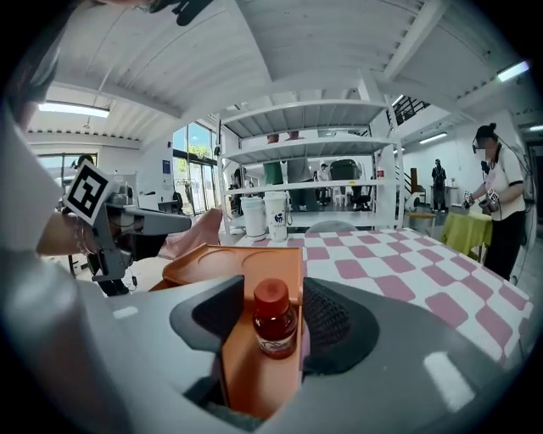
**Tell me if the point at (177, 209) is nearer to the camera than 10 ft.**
no

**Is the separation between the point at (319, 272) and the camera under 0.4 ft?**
no

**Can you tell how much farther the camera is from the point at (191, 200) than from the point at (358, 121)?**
11.6 ft

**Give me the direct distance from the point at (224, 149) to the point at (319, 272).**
26.9 ft

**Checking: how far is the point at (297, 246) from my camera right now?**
1.4 ft

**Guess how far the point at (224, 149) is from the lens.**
22.2 ft

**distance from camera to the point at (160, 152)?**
10.5 ft

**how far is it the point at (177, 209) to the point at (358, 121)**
17.5 ft

